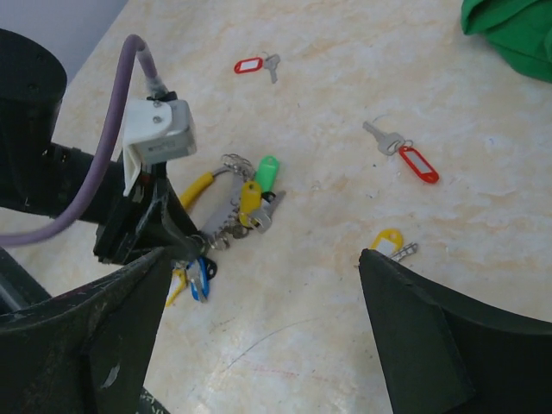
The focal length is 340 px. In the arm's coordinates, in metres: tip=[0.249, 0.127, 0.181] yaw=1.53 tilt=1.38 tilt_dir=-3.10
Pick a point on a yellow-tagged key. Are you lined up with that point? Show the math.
Yellow-tagged key: at (388, 241)
Spot straight below the gripper: (351, 320)
Error right in the picture ≈ 0.040 m
Error up in the picture ≈ 0.065 m
Picture right, in the arm's axes = (cos(yaw), sin(yaw)) = (cos(1.53), sin(1.53)) = (0.041, 0.999)
Picture up, in the arm's axes = (-sin(yaw), cos(yaw)) = (-0.999, 0.041)
Move = error right × picture right + error up × picture up = 0.040 × (0.041, 0.999) + 0.065 × (-0.999, 0.041) = (-0.063, 0.043) m
Goal = tip + move = (0.249, 0.127) + (-0.063, 0.043) = (0.186, 0.170) m
Distance to move = √((-0.063)² + 0.043²) = 0.076 m
Lined up (within 0.02 m)? 0.076 ≥ 0.02, so no
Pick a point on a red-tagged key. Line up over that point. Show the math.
Red-tagged key: at (412, 157)
Spot straight below the gripper: (351, 320)
Error right in the picture ≈ 0.075 m
Error up in the picture ≈ 0.140 m
Picture right, in the arm's axes = (cos(yaw), sin(yaw)) = (cos(1.53), sin(1.53)) = (0.041, 0.999)
Picture up, in the arm's axes = (-sin(yaw), cos(yaw)) = (-0.999, 0.041)
Move = error right × picture right + error up × picture up = 0.075 × (0.041, 0.999) + 0.140 × (-0.999, 0.041) = (-0.137, 0.081) m
Goal = tip + move = (0.249, 0.127) + (-0.137, 0.081) = (0.112, 0.208) m
Distance to move = √((-0.137)² + 0.081²) = 0.159 m
Lined up to begin with (within 0.02 m)? 0.159 ≥ 0.02, so no
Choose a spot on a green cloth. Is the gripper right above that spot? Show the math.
Green cloth: at (516, 26)
Spot straight below the gripper: (351, 320)
Error right in the picture ≈ 0.180 m
Error up in the picture ≈ 0.228 m
Picture right, in the arm's axes = (cos(yaw), sin(yaw)) = (cos(1.53), sin(1.53)) = (0.041, 0.999)
Picture up, in the arm's axes = (-sin(yaw), cos(yaw)) = (-0.999, 0.041)
Move = error right × picture right + error up × picture up = 0.180 × (0.041, 0.999) + 0.228 × (-0.999, 0.041) = (-0.220, 0.189) m
Goal = tip + move = (0.249, 0.127) + (-0.220, 0.189) = (0.029, 0.316) m
Distance to move = √((-0.220)² + 0.189²) = 0.290 m
Lined up (within 0.02 m)? 0.290 ≥ 0.02, so no
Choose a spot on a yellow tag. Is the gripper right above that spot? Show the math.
Yellow tag: at (178, 282)
Spot straight below the gripper: (351, 320)
Error right in the picture ≈ -0.188 m
Error up in the picture ≈ 0.054 m
Picture right, in the arm's axes = (cos(yaw), sin(yaw)) = (cos(1.53), sin(1.53)) = (0.041, 0.999)
Picture up, in the arm's axes = (-sin(yaw), cos(yaw)) = (-0.999, 0.041)
Move = error right × picture right + error up × picture up = -0.188 × (0.041, 0.999) + 0.054 × (-0.999, 0.041) = (-0.062, -0.186) m
Goal = tip + move = (0.249, 0.127) + (-0.062, -0.186) = (0.187, -0.059) m
Distance to move = √((-0.062)² + (-0.186)²) = 0.196 m
Lined up (within 0.02 m)? 0.196 ≥ 0.02, so no
